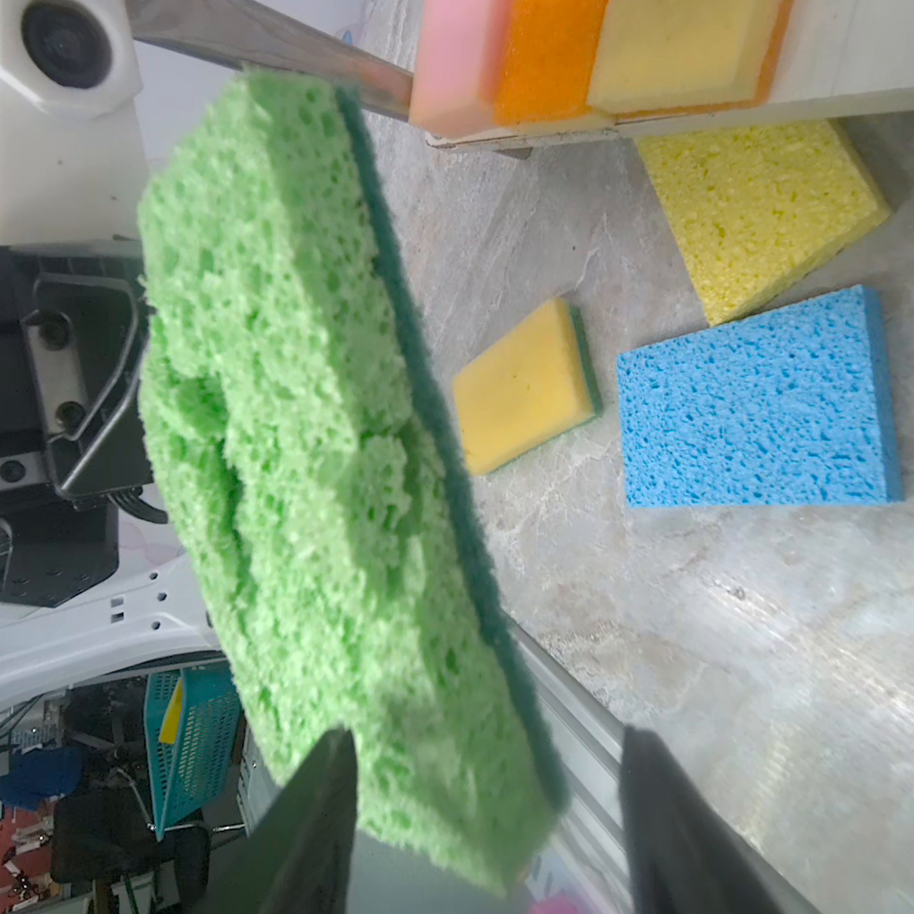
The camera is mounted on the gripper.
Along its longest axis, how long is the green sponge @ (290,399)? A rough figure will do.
12 centimetres
